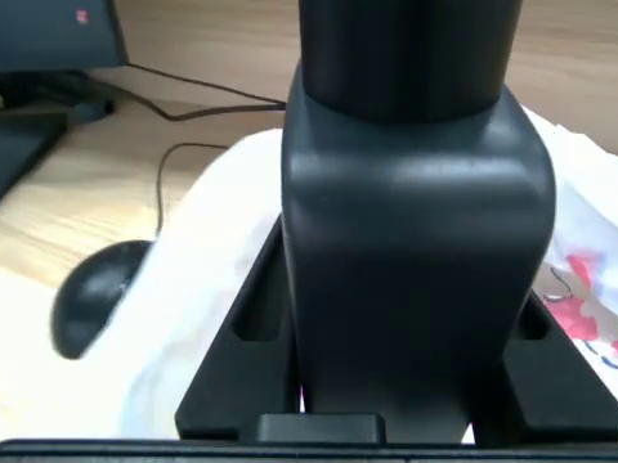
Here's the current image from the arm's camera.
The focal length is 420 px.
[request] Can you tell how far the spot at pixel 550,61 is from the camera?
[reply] around 36 centimeters
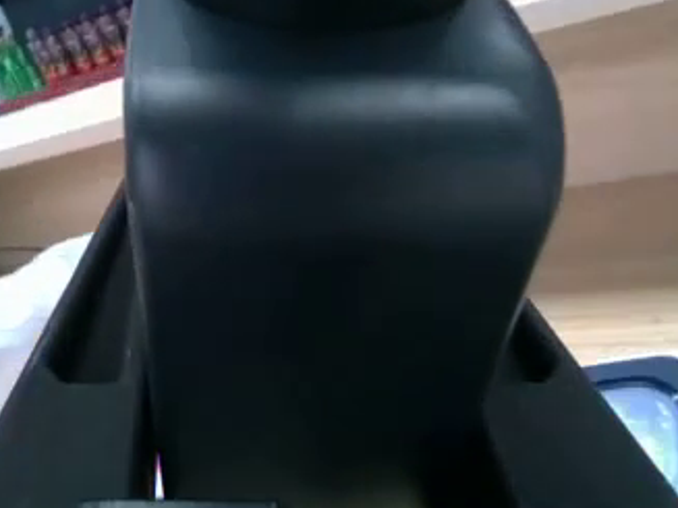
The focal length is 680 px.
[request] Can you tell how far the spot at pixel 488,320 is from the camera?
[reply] around 7 centimeters
